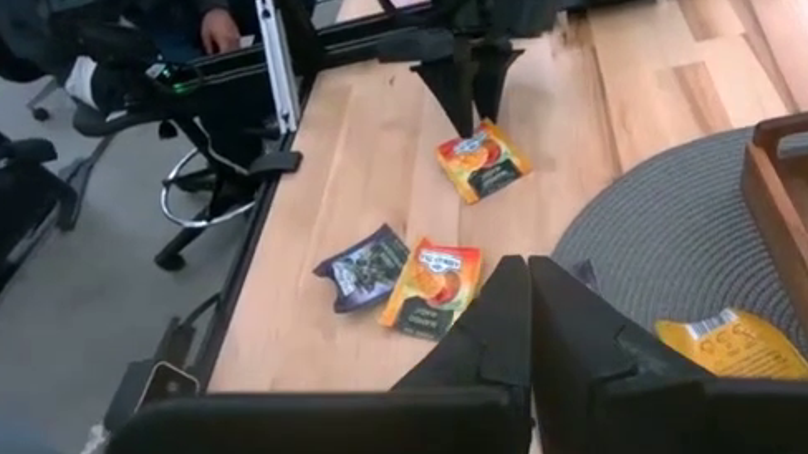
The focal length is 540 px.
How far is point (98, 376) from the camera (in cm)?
152.7
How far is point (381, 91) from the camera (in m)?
0.61
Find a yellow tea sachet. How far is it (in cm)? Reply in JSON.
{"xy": [732, 342], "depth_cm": 30.5}
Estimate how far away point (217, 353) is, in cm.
42.4
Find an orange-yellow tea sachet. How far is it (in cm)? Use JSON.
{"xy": [482, 161], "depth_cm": 47.8}
